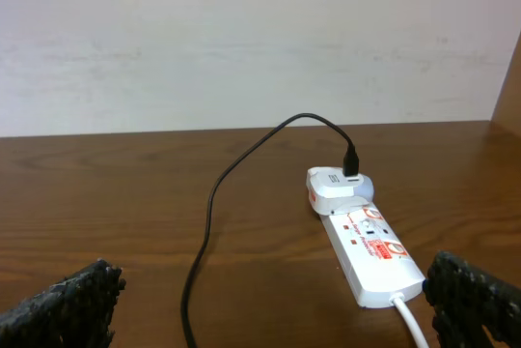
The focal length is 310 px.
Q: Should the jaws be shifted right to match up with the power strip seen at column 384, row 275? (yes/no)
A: Yes.
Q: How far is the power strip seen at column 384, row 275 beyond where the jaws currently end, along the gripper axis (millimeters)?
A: 144
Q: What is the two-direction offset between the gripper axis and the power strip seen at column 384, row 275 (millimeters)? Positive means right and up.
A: 108, -128
